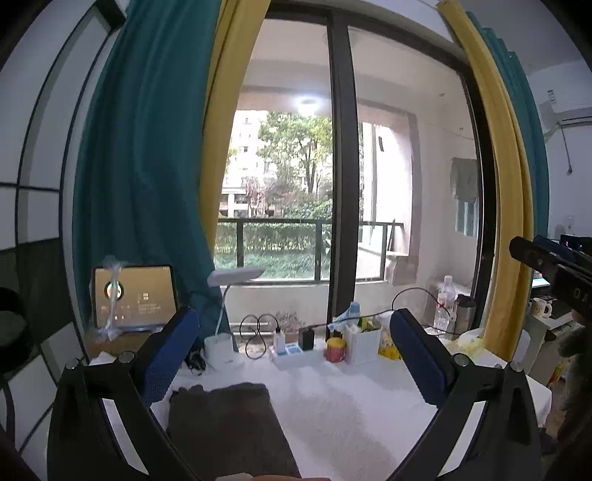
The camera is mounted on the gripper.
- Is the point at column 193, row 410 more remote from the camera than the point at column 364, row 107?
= no
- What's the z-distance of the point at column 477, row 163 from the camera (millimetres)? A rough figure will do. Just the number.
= 872
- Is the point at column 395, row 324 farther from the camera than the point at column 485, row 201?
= no
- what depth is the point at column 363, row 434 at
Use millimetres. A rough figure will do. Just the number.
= 313
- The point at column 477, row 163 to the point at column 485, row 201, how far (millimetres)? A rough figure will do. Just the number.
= 227
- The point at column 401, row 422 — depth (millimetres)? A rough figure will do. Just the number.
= 327
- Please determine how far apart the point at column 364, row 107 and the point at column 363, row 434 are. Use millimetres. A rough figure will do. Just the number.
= 988
